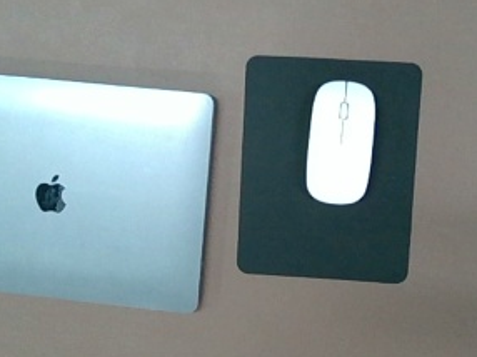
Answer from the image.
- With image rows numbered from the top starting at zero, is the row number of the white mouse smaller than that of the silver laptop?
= yes
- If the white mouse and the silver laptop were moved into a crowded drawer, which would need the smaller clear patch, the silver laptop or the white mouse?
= the white mouse
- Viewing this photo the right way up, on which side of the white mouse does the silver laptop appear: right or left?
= left
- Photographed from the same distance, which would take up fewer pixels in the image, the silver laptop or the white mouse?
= the white mouse
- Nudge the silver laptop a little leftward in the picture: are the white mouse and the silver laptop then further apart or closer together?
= further apart
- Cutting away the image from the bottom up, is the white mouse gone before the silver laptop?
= no
